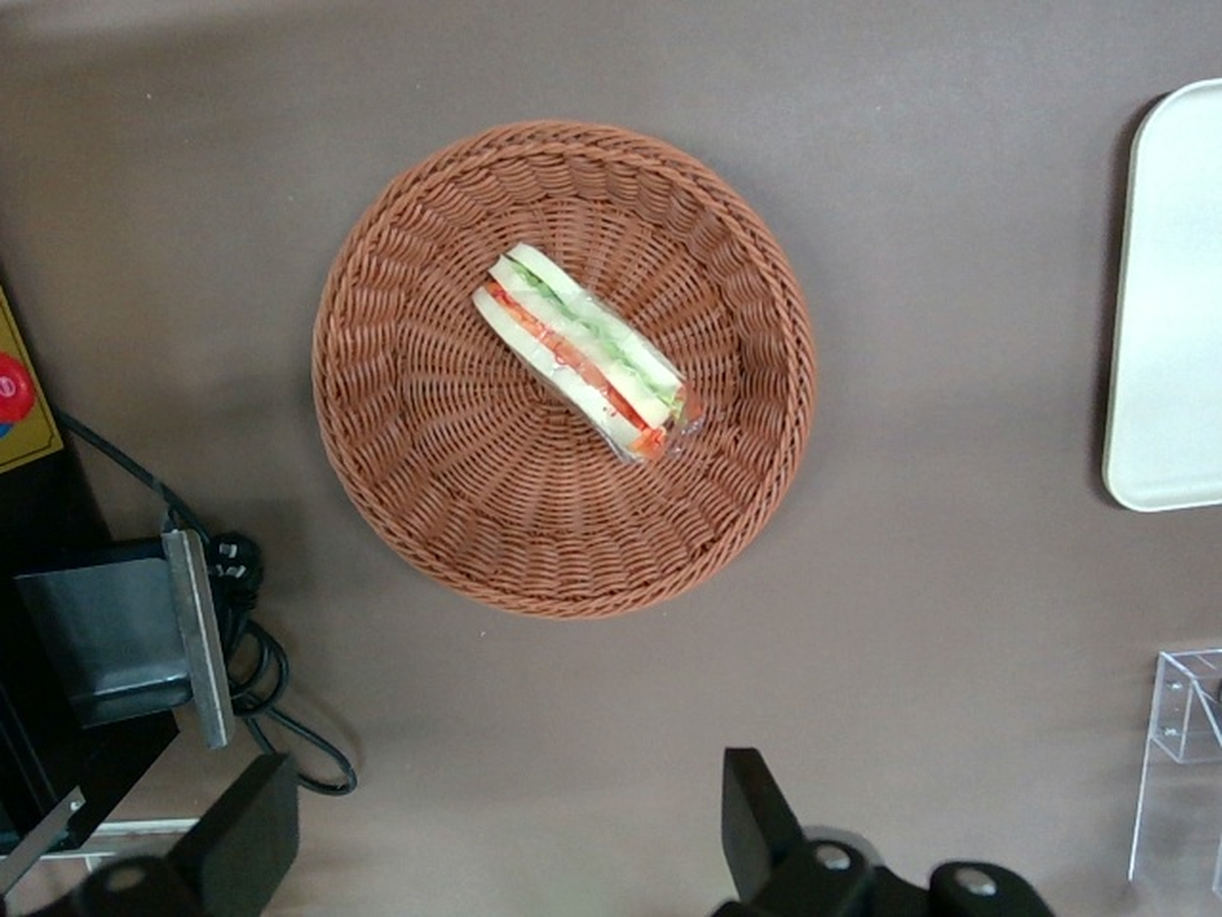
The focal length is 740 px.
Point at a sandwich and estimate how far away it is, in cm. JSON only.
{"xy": [583, 356], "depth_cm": 38.5}
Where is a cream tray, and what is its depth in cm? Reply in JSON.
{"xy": [1165, 285], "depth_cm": 46.1}
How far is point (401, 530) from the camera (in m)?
0.462
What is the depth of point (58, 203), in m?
0.453
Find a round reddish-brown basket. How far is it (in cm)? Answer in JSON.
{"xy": [421, 480], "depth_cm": 48.7}
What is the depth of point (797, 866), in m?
0.100
